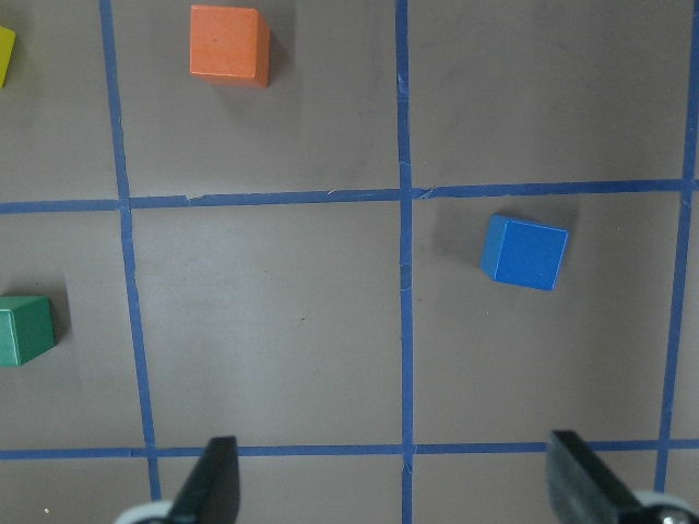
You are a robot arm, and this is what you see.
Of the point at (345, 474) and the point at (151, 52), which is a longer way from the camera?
The point at (345, 474).
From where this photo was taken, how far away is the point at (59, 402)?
Around 48.1cm.
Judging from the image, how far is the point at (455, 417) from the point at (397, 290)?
Around 13.3cm.
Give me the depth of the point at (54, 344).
Around 46.8cm.
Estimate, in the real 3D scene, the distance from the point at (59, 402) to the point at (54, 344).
Around 5.9cm.
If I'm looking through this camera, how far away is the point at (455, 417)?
Around 47.1cm.
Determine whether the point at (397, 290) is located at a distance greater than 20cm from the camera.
Yes.
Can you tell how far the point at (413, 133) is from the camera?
Around 42.6cm.
